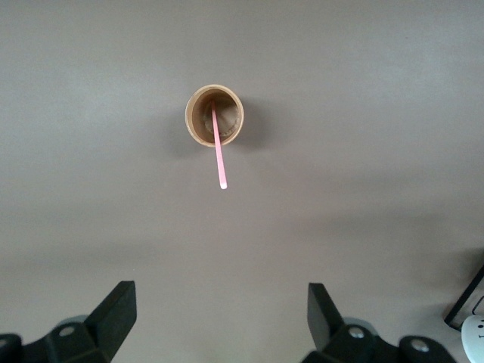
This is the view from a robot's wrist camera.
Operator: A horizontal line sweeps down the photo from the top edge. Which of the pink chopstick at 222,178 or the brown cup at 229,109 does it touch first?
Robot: The brown cup
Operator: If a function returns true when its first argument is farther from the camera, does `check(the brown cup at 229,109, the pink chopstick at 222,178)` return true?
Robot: Yes
